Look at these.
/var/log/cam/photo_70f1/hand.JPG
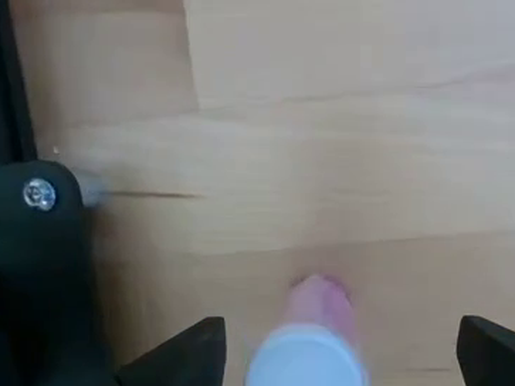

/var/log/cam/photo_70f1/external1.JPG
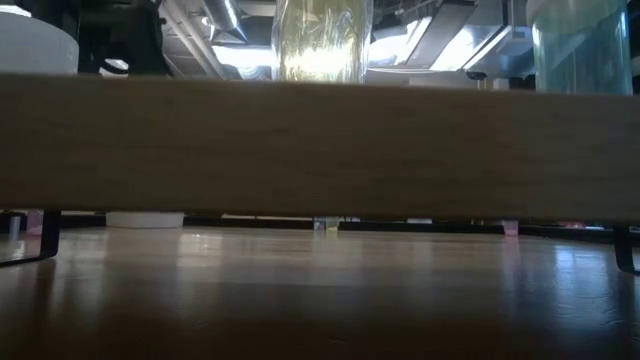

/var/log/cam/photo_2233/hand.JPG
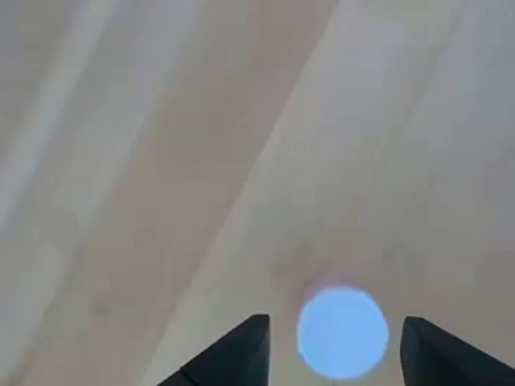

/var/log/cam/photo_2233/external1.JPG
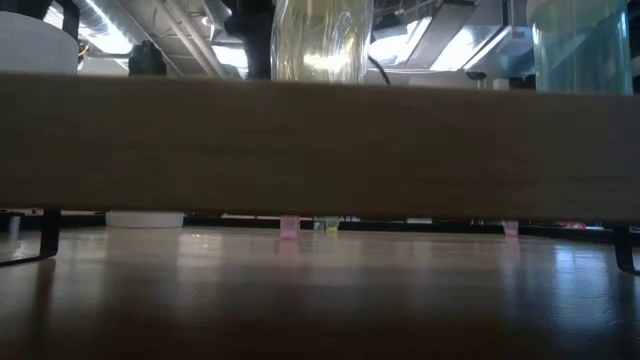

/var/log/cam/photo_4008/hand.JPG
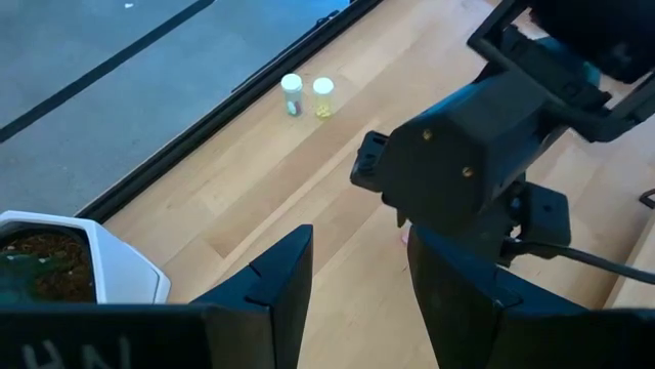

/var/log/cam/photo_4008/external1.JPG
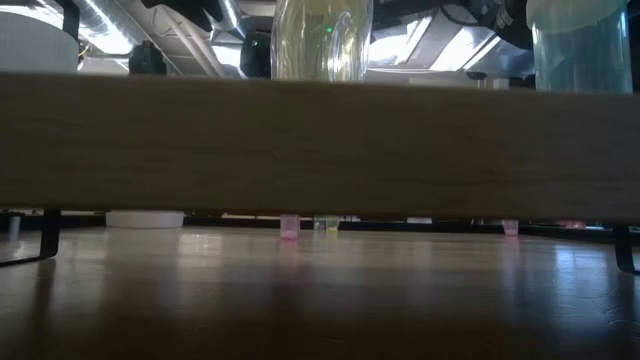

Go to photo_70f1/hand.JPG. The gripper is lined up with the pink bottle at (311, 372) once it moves 7 mm left and 1 mm down.
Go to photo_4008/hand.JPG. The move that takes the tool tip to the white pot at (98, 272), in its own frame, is 195 mm left, 97 mm down and 124 mm forward.
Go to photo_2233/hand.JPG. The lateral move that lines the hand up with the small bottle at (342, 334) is 3 mm right.
